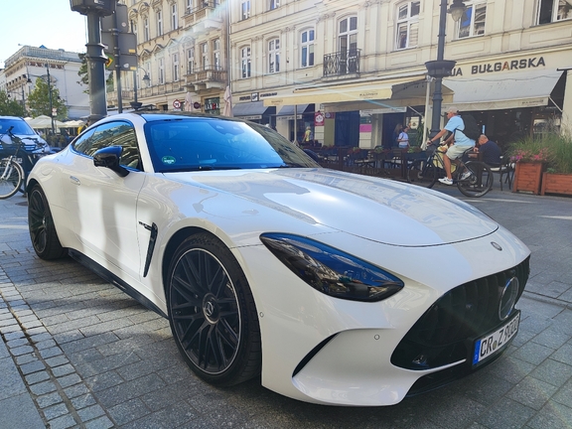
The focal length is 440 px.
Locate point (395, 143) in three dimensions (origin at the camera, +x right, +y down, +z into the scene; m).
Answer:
(4.93, -3.19, 19.87)

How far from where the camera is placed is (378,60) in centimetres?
1971

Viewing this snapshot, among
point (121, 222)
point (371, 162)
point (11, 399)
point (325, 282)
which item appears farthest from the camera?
point (371, 162)

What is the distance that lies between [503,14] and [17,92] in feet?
277

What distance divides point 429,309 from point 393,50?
63.6ft

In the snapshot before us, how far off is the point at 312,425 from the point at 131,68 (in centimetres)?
830

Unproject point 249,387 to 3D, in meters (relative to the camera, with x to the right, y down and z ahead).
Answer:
(-0.18, 0.87, 2.23)

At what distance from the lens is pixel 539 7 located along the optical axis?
14983 millimetres

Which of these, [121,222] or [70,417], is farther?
[121,222]

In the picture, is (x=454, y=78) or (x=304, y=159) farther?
(x=454, y=78)

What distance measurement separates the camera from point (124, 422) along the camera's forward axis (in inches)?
77.2

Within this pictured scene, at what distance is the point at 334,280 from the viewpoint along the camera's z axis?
171 centimetres

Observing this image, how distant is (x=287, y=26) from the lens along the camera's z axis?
24.3m

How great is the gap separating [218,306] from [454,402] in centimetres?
123

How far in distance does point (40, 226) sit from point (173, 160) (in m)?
2.25

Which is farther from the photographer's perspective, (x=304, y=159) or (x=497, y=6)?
(x=497, y=6)

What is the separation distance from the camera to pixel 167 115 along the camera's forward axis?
3.38 metres

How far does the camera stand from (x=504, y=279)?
205 cm

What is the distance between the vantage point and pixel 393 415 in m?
2.04

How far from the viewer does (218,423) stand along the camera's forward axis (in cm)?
196

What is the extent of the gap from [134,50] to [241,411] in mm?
8281

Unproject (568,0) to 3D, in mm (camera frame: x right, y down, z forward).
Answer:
(9113, -6905, 14298)

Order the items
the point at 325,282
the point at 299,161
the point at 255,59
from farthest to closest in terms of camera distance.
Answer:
1. the point at 255,59
2. the point at 299,161
3. the point at 325,282
